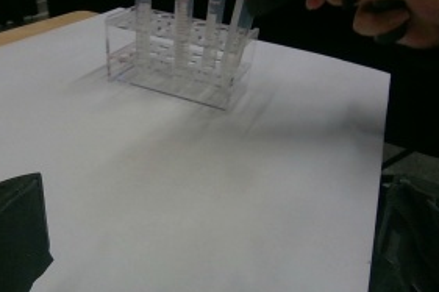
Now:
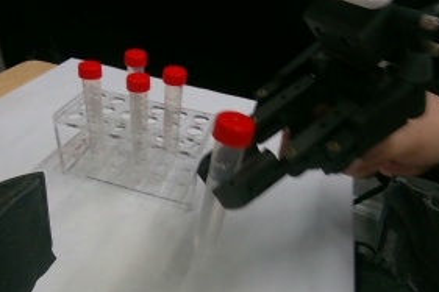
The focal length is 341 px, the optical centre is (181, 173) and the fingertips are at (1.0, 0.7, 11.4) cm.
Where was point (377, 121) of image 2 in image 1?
out of view
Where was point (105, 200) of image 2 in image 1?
[145, 104]
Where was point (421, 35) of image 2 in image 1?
out of view
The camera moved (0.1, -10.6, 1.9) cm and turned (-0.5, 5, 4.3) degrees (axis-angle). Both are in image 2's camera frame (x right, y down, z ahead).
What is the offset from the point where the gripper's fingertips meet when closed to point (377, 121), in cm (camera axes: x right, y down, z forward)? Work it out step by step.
Match in image 1: out of view, so can't triangulate
Depth by eye ≈ 17.6 cm
Right of the camera = (x - centre x) × depth / focal length = (377 - 181) × 17.6 / 341 = 10.1 cm
Down from the camera = (y - centre y) × depth / focal length = (121 - 173) × 17.6 / 341 = -2.7 cm
From the fingertips = (right, down, depth) - fingertips = (10.1, -2.7, 17.6) - (1.0, 0.7, 11.4) = (9.1, -3.4, 6.2) cm
If I closed now, would that point be between the fingertips? no
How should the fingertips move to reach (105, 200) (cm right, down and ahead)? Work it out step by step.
Match in image 1: (145, 104)
Lens distortion: small
With the camera's turn undone = (145, 104) rotated by (0.5, -5, -4.3) degrees = (109, 104)
Shift in y = 104 - 200 = -96 px
Pixels from centre = 104 - 173 = -69 px
Depth = (focal length × move down - pixels from centre × move ahead) / shift = (341 × (-10.6) - (-69) × 1.9) / (-96) = (-3614.6 - (-131.1)) / (-96) = -3483.5 / (-96) = 36.3 cm
Right of the camera = (x - centre x) × depth / focal length = (105 - 181) × 36.3 / 341 = -8.1 cm
Down from the camera = (y - centre y) × depth / focal length = (200 - 173) × 36.3 / 341 = 2.9 cm
From the fingertips = (right, down, depth) - fingertips = (-8.1, 2.9, 36.3) - (1.0, 0.7, 11.4) = (-9.1, 2.2, 24.9) cm
If I closed now, would that point be between the fingertips? no
